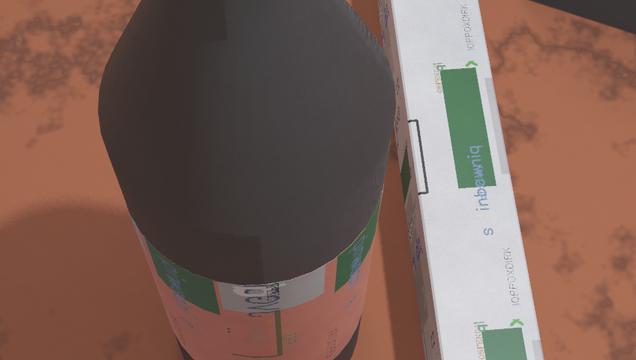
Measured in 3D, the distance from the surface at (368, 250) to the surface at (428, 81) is 135mm.
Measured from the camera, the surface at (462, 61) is 440mm away.
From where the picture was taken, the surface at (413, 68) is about 438mm away.
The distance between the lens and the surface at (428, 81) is 436mm.
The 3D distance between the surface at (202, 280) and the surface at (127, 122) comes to 59mm.
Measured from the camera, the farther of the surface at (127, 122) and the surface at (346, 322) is the surface at (346, 322).
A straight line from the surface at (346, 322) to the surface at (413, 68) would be 127mm long.
